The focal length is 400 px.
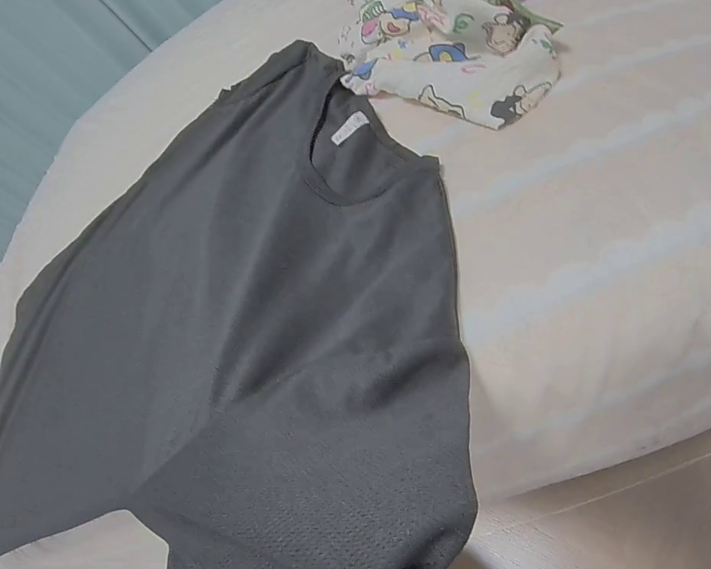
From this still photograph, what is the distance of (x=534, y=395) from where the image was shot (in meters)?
0.19

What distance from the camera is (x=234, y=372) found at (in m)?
0.22

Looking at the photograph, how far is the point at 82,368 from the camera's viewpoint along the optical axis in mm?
340

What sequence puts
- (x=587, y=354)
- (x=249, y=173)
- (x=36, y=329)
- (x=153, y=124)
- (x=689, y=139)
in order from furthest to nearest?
(x=153, y=124), (x=36, y=329), (x=249, y=173), (x=689, y=139), (x=587, y=354)

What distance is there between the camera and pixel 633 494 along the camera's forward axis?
0.41 meters

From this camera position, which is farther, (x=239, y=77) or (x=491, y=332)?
(x=239, y=77)

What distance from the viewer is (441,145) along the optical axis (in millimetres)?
285

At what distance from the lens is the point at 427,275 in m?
0.22

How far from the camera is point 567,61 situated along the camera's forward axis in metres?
0.29

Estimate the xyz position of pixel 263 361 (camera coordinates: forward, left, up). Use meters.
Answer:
(0.220, 0.052, -0.042)

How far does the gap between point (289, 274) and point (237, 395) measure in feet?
0.28

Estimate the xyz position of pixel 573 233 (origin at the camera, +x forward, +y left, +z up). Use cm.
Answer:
(20.0, -11.4, 3.1)

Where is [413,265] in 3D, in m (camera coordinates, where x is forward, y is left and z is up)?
(0.227, -0.033, 0.011)

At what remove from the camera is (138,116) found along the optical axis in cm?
74.9

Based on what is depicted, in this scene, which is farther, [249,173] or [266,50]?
[266,50]

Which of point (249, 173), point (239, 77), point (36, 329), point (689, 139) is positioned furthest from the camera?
point (239, 77)

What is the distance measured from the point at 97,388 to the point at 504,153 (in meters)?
0.37

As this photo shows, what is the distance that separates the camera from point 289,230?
0.28 meters

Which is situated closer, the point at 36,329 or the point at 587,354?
the point at 587,354

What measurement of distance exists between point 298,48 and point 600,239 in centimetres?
41.4

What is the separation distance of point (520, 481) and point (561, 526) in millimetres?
319

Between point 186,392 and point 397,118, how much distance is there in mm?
261

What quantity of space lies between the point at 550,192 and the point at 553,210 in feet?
0.05
